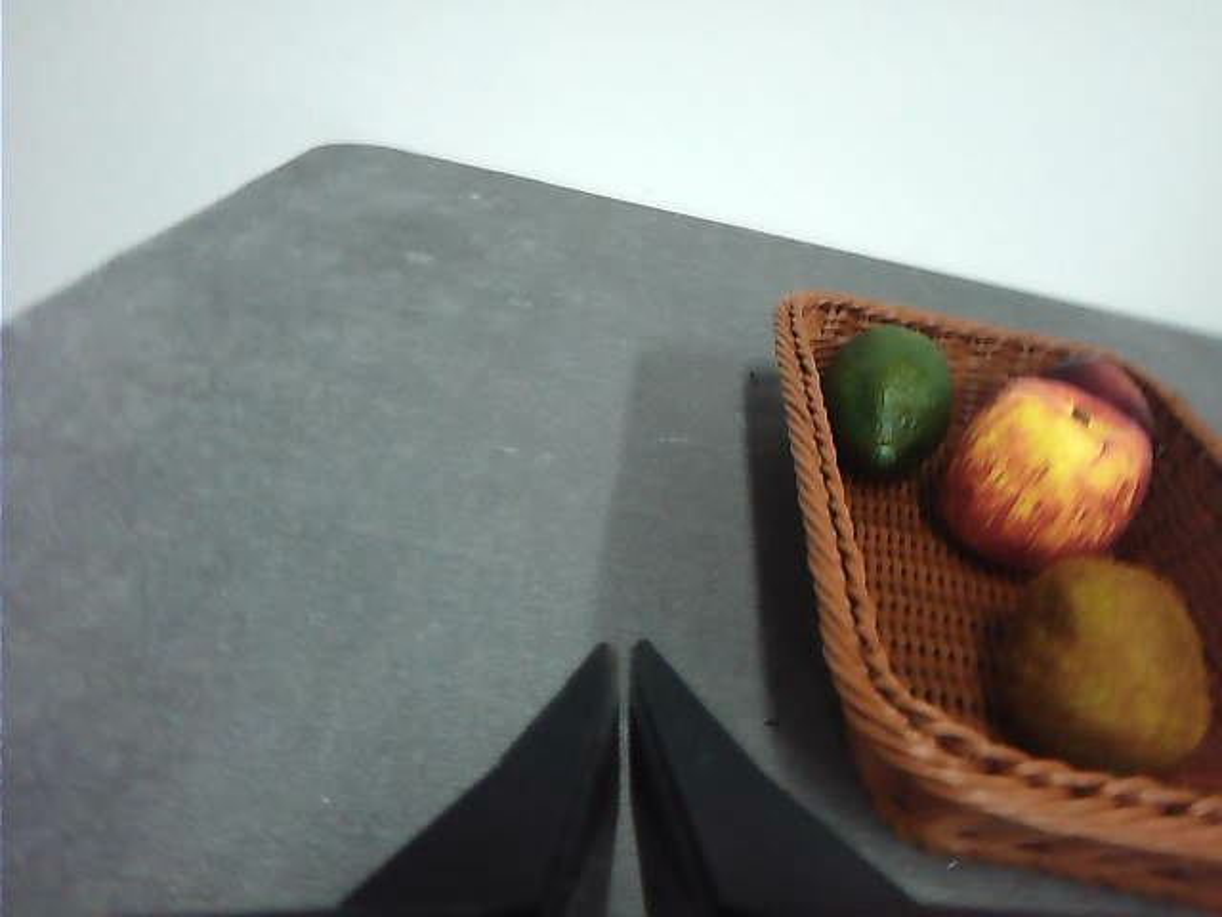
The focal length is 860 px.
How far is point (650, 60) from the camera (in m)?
0.644
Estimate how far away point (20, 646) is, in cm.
24.1
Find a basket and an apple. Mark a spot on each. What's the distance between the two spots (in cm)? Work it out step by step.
Basket: at (909, 610), depth ≈ 31.9 cm
Apple: at (1045, 478), depth ≈ 31.5 cm
Offset across the image ≈ 6.8 cm
Depth offset = 31.9 − 31.5 = 0.4 cm
Total distance = √(offset across the image² + depth offset²) = √(6.8² + 0.4²) = 6.8 cm
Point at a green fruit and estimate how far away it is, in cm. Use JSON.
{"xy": [888, 381], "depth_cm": 36.7}
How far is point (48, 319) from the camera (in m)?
0.380
